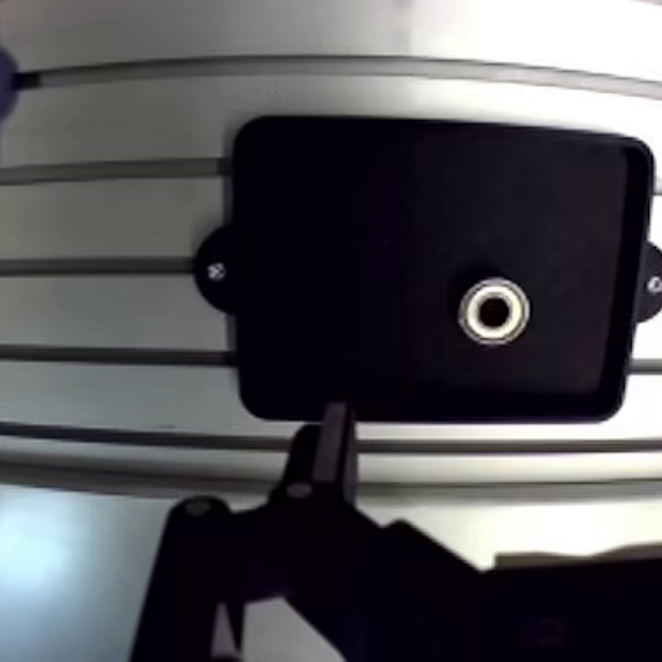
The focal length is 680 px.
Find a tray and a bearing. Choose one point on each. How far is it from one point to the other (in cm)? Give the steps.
Tray: pixel (345, 212), depth ~ 31.8 cm
Bearing: pixel (493, 312), depth ~ 33.5 cm
Gap across the image ~ 8.6 cm
Depth gap = 33.5 - 31.8 = 1.7 cm
Distance = sqrt(gap across the image**2 + depth gap**2) = sqrt(8.6**2 + 1.7**2) = 8.8 cm
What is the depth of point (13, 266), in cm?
32.7
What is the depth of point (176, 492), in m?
0.362
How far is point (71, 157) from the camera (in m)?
0.305
